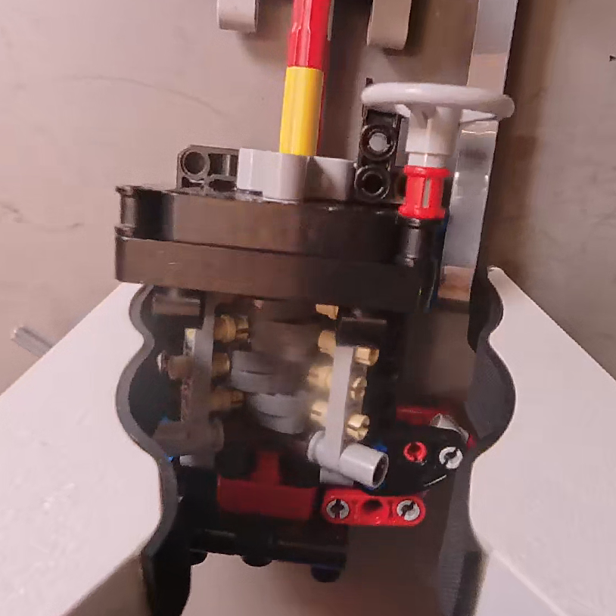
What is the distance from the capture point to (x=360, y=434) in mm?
126

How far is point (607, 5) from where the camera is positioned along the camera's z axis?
5.44 inches

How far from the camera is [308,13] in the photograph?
4.67 inches

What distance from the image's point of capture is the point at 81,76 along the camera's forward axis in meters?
0.14

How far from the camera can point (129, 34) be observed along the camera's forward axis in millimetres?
142

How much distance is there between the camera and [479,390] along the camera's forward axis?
10.6 centimetres

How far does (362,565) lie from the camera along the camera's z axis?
174 mm

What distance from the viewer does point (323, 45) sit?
12.1cm
